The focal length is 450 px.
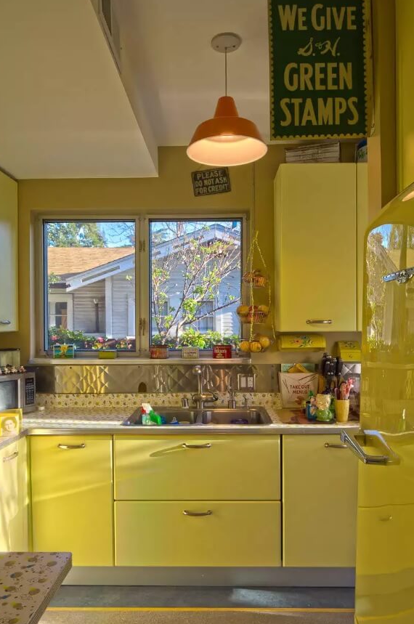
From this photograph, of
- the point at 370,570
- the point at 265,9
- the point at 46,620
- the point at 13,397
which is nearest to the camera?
the point at 370,570

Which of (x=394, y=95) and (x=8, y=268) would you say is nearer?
(x=394, y=95)

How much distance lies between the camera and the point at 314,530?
238cm

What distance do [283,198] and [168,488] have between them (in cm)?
175

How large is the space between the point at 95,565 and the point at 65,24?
2.48 metres

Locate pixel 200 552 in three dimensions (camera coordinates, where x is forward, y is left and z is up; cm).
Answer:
(239, 4, -128)

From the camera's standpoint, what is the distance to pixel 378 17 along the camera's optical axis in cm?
132

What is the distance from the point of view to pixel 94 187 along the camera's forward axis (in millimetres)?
3006

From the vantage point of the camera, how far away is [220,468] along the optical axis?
2399mm

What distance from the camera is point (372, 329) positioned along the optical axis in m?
1.13

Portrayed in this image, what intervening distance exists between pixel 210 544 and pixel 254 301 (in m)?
1.48

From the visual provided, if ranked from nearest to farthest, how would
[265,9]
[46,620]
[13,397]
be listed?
[265,9]
[46,620]
[13,397]

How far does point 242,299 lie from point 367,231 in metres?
1.91

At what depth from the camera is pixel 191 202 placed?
301 centimetres

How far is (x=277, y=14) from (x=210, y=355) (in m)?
2.10

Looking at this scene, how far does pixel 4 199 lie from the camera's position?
109 inches

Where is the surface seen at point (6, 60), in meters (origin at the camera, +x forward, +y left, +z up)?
(1.56, 0.70, 0.88)

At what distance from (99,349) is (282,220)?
4.95 feet

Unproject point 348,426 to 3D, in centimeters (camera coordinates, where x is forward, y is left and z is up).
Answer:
(244, -78, -63)

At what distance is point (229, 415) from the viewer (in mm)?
2817

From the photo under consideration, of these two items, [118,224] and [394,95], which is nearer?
[394,95]

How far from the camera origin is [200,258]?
10.3 ft

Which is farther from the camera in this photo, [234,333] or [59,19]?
[234,333]
